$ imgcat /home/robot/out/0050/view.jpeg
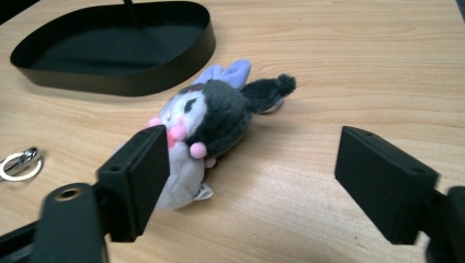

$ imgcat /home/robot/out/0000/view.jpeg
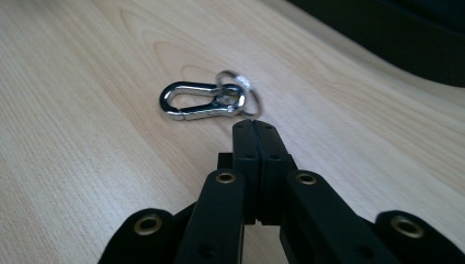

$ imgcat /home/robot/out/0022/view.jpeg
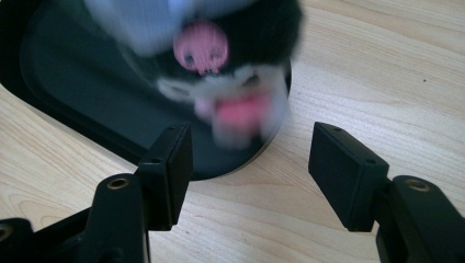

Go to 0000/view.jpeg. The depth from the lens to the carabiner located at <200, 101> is 137 millimeters.
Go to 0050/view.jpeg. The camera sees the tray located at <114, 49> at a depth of 331 millimeters.
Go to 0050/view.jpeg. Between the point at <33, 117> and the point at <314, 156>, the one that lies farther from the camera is the point at <33, 117>.
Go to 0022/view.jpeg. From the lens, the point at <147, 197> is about 72 millimeters away.
